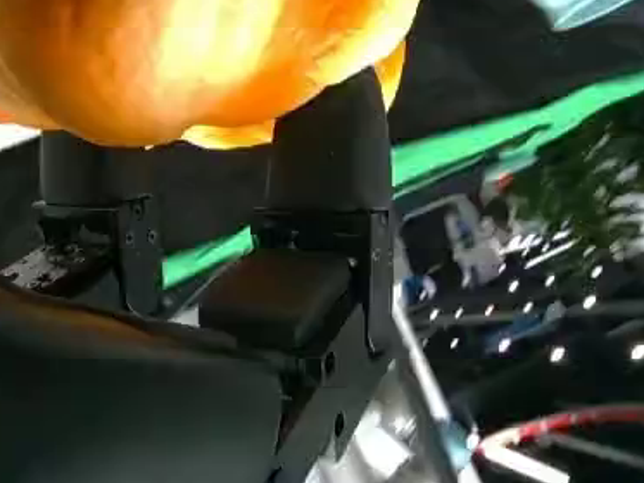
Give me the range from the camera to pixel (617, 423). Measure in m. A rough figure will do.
Roughly 4.62 m from the viewpoint.

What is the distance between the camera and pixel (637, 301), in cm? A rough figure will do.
Close to 483 cm.

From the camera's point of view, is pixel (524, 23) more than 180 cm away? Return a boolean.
false

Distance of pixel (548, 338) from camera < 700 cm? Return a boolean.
true

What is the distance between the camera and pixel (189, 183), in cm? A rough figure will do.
Roughly 78 cm from the viewpoint.

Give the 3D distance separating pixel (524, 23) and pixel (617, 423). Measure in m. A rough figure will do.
The distance is about 4.36 m.

